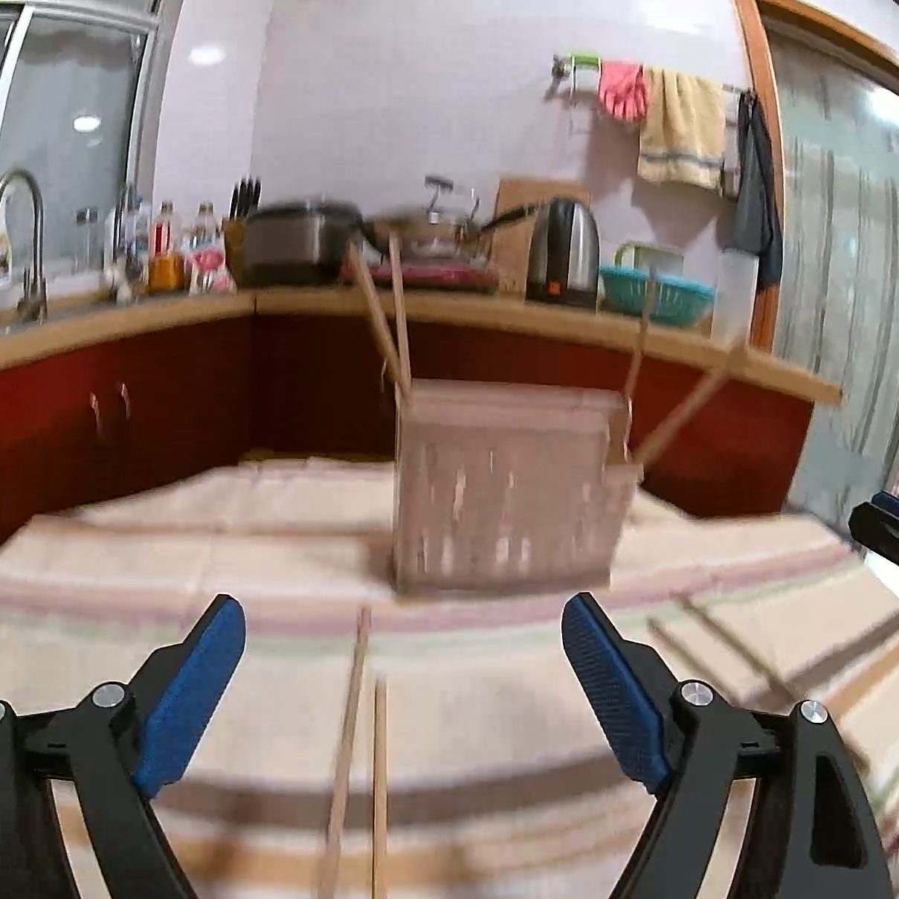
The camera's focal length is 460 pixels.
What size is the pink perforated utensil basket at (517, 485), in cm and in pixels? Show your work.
Physical size ~ 15.3 cm
Edges: (516, 588), (521, 385)
Size in the image = sqrt((521 - 516)**2 + (588 - 385)**2) = 203 px
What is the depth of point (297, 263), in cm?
96.6
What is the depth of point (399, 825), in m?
0.175
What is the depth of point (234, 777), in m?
0.190
